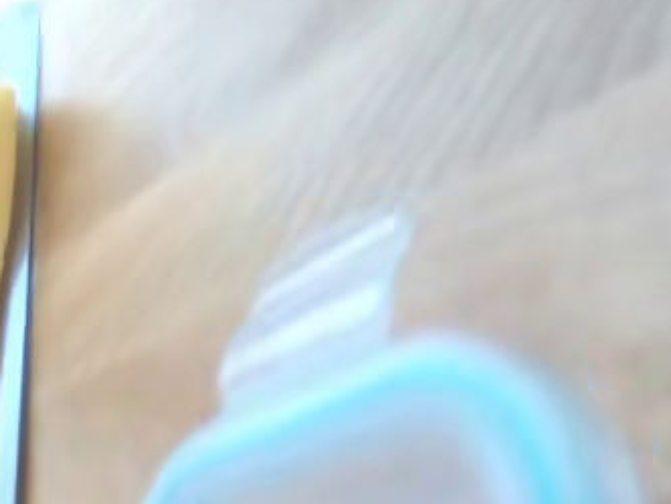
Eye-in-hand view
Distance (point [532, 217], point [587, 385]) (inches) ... 1.6
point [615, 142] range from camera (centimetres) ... 24.0
